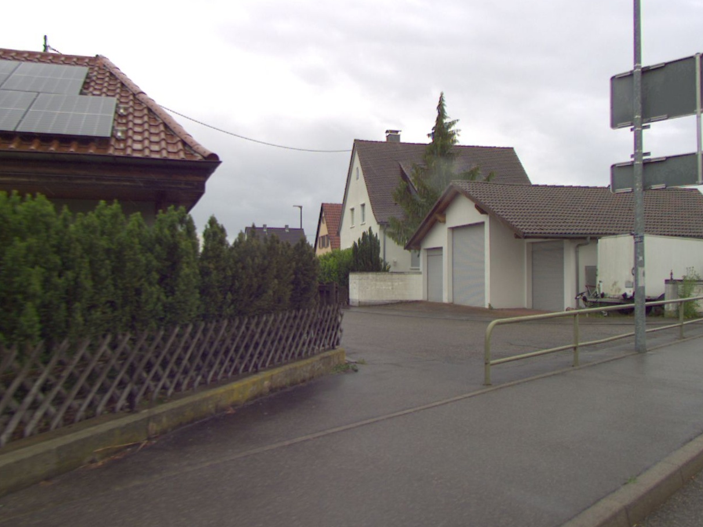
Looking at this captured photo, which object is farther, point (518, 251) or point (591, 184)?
point (591, 184)

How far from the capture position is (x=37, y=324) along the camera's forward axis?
148 inches

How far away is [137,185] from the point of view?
254 inches

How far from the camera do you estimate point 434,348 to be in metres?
10.9

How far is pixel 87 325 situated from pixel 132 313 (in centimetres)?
62

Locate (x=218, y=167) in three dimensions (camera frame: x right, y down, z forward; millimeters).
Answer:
(-1651, -1149, 6983)

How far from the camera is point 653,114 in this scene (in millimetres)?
10033

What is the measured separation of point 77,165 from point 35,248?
8.89 feet

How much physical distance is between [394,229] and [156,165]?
84.8ft

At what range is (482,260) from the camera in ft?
79.2

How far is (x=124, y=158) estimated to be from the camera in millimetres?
6301

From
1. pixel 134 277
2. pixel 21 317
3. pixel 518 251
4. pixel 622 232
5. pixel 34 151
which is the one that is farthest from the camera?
pixel 518 251

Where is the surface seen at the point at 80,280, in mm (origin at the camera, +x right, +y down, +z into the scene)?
(-2051, 126, 4155)

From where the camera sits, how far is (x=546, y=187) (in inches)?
982

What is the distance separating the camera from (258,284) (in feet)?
21.2

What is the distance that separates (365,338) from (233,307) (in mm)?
6997

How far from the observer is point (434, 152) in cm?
3254

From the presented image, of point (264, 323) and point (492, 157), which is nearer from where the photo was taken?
point (264, 323)

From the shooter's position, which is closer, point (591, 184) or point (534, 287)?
point (534, 287)

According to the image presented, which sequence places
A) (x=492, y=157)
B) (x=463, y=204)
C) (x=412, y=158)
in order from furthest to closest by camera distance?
(x=492, y=157), (x=412, y=158), (x=463, y=204)

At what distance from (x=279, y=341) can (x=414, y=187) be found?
30.3 meters

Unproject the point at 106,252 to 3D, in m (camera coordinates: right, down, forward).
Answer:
(-2.03, -0.08, 4.58)

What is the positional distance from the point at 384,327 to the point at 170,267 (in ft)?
34.0
